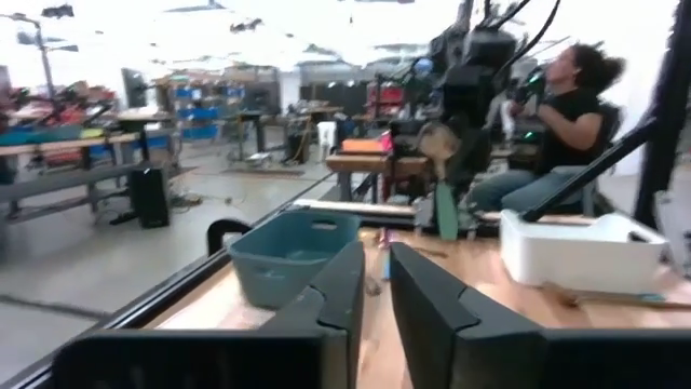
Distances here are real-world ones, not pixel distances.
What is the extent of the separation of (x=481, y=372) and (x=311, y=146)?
5468 millimetres

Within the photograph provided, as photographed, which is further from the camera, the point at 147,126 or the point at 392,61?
the point at 392,61

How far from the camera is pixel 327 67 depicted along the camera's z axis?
5004 millimetres

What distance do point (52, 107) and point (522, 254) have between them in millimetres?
4206

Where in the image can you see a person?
(560,119)

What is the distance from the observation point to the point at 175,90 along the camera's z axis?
5077 mm

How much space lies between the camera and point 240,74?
17.072ft

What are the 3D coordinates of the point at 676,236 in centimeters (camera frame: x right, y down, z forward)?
(55.9, 6.6, 58.8)

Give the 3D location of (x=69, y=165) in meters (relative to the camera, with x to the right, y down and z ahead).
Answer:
(-2.855, -0.324, 3.550)

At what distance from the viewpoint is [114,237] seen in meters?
3.117

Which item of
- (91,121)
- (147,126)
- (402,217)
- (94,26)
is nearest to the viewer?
(402,217)

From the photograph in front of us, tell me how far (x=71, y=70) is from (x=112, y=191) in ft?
5.405

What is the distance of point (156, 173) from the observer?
3.303 metres

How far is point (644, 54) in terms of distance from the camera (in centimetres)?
347.4

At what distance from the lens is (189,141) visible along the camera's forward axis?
5.468 m

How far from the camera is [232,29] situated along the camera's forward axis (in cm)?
496.6

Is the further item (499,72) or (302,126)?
(302,126)

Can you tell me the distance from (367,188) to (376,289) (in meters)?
2.119
